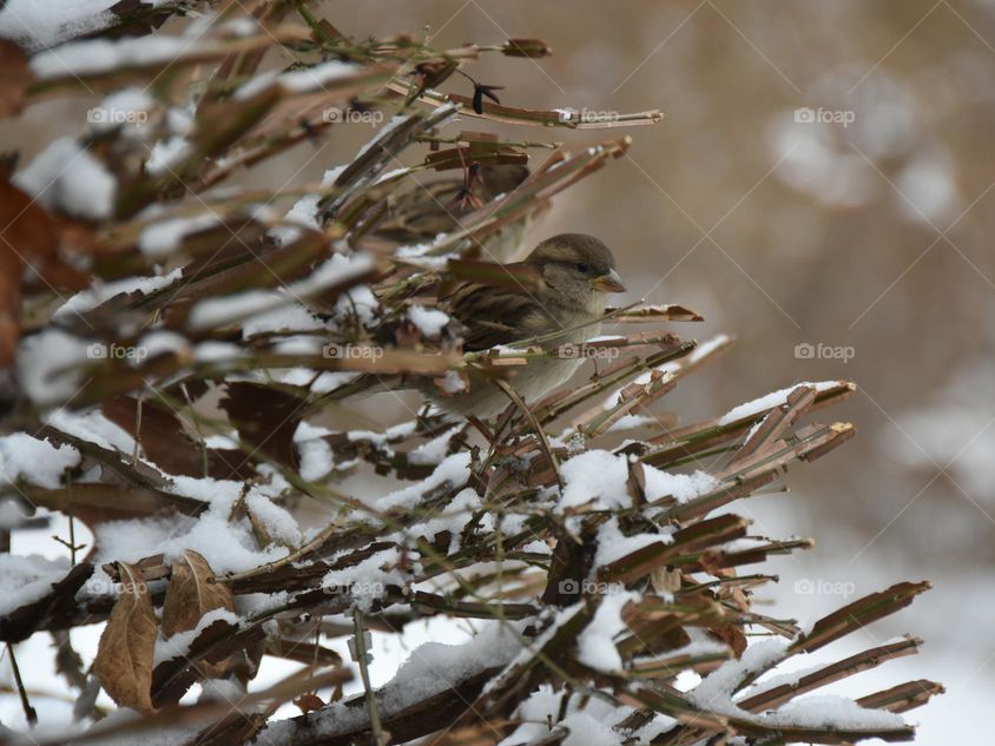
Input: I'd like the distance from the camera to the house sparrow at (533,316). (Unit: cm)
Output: Its depth is about 51.0 cm.
